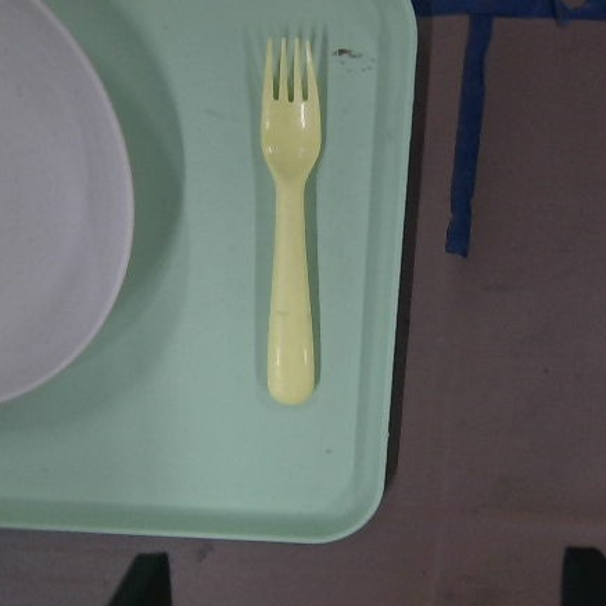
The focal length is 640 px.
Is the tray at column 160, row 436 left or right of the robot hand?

Left

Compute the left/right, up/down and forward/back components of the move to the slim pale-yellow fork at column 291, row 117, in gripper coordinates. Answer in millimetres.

Left by 23 mm, up by 137 mm and forward by 122 mm

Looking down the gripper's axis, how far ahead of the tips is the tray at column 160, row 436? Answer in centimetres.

15.5 cm

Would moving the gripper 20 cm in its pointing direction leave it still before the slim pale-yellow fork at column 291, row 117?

No

